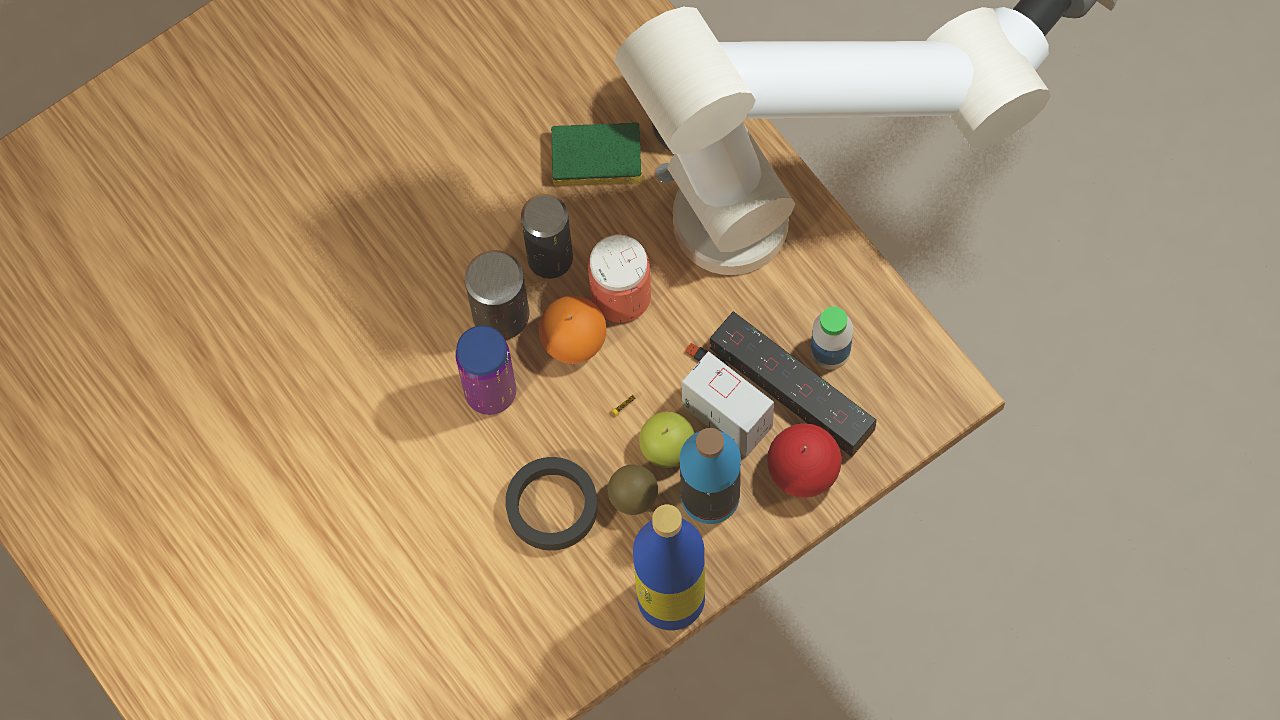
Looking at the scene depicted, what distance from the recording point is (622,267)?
3.337 metres

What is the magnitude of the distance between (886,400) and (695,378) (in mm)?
234

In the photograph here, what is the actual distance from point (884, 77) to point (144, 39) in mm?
1813

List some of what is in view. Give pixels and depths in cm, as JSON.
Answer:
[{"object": "sponge", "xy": [596, 154], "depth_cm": 347.9}, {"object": "jar", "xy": [485, 370], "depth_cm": 326.5}]

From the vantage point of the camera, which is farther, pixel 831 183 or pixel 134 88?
pixel 831 183

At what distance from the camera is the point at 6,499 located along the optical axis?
337.8 centimetres

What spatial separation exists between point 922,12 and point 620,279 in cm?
138.8

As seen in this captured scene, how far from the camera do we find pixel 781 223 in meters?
3.393

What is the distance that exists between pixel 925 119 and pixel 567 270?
120.1cm

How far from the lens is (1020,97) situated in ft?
10.265

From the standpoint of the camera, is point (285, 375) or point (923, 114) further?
point (285, 375)

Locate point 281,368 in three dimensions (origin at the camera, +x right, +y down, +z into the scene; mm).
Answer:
(-413, 10, 3424)

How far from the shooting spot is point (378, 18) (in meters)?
3.575

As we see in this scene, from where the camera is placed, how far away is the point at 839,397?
3.355 m

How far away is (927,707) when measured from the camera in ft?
13.754

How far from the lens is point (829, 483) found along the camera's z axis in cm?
331.1

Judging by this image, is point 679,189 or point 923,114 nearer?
point 923,114

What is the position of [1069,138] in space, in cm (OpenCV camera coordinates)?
(64.8, -33.4, 448.7)
